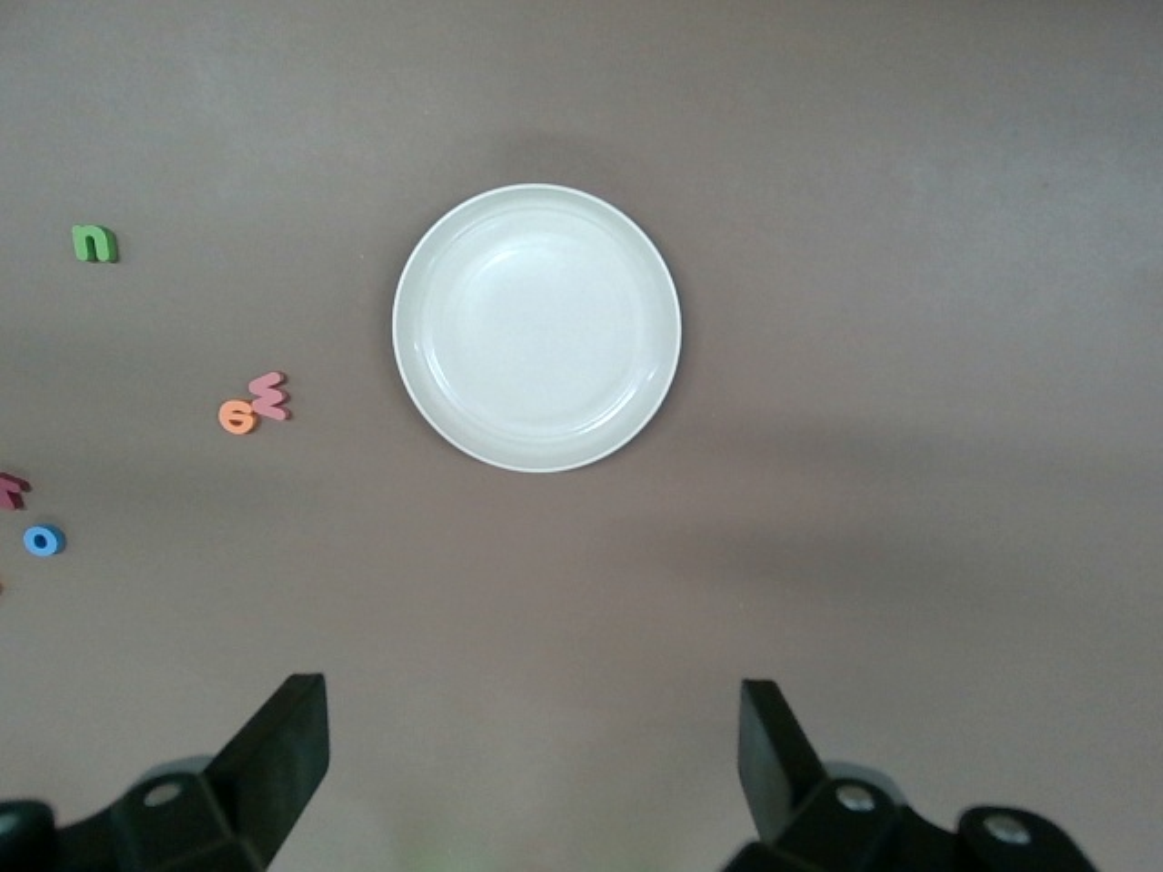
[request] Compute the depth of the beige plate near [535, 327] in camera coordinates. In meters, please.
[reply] About 0.504m
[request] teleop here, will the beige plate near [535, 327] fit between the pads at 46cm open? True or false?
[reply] True
